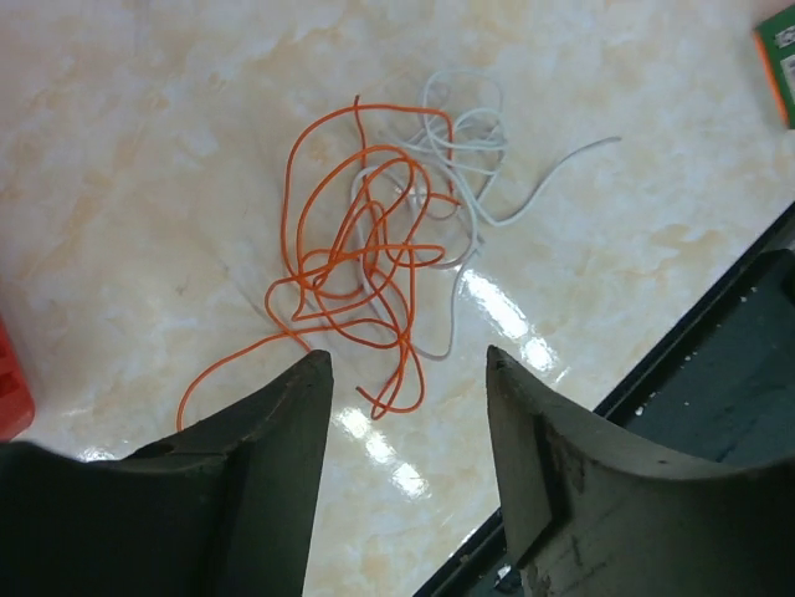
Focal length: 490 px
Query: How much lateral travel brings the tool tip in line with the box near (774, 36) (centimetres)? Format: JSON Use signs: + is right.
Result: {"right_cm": 22.6}
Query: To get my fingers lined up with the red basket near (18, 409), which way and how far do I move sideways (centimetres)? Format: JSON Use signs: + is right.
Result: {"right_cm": -15.5}
